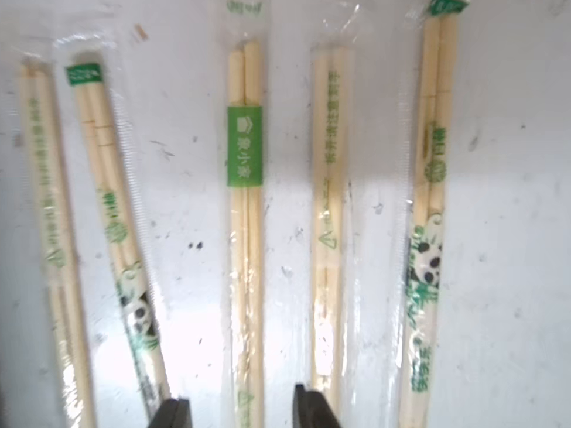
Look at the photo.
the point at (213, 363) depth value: 6 in
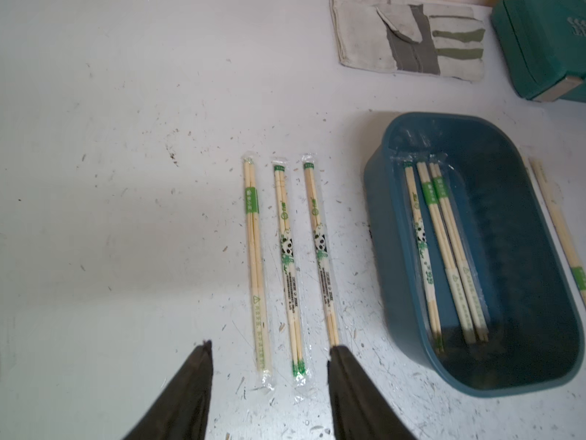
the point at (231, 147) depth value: 11 in
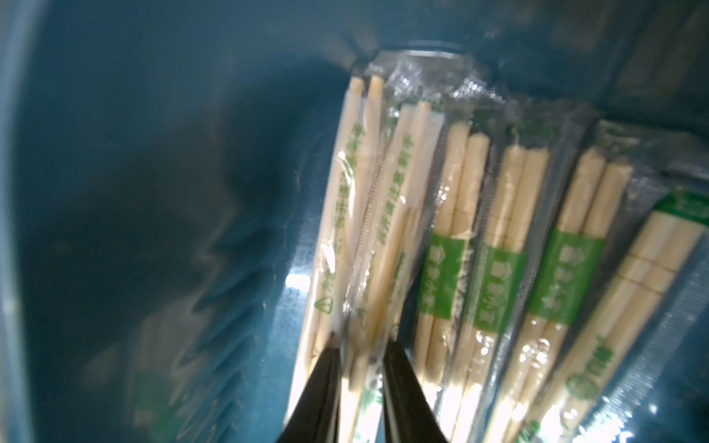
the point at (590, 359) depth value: 3 in
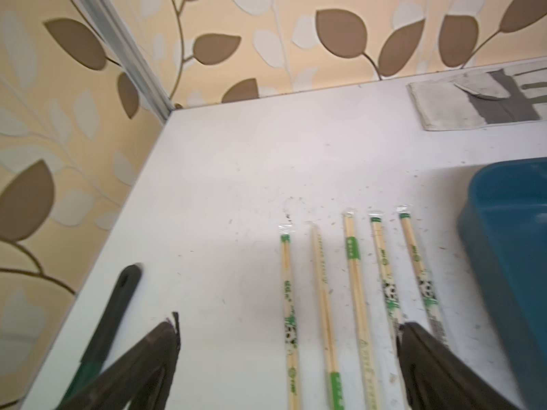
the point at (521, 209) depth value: 10 in
